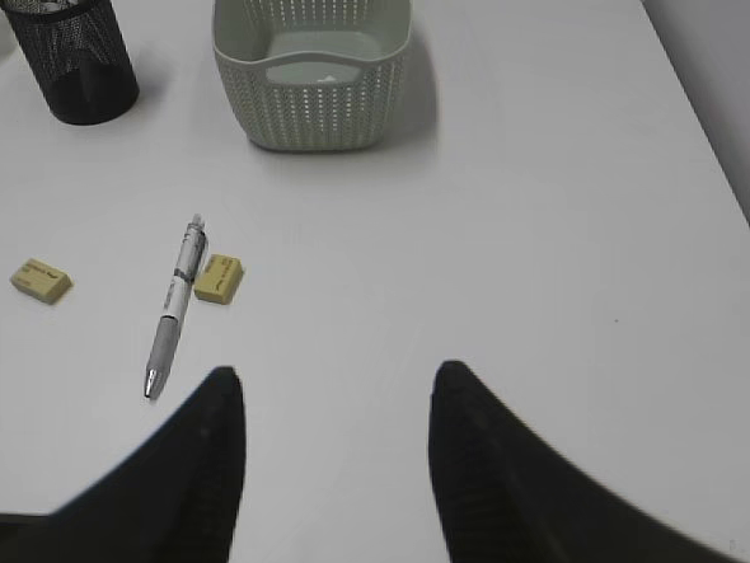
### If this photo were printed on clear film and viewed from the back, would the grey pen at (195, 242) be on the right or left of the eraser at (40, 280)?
left

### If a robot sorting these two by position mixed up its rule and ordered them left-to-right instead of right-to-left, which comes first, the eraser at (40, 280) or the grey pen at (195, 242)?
the eraser

